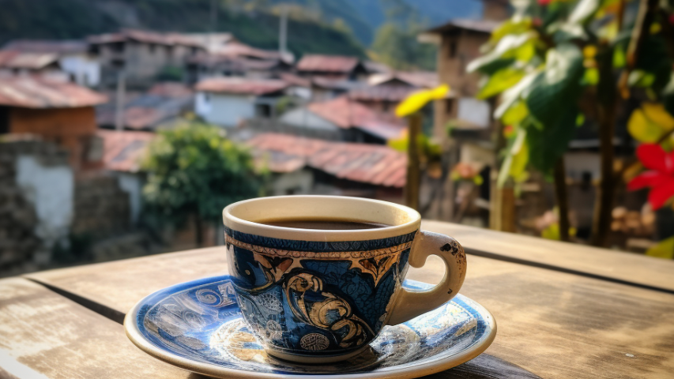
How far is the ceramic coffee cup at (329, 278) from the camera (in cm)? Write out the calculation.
Edge pixels: (229, 271), (466, 271)
True size ≈ 16.1 cm
Size in the image = 466 - 229 = 237 px
Focal length ≈ 630 px
Depth = focal length * true size / size in the image = 630 * 16.1 / 237 = 42.8 cm
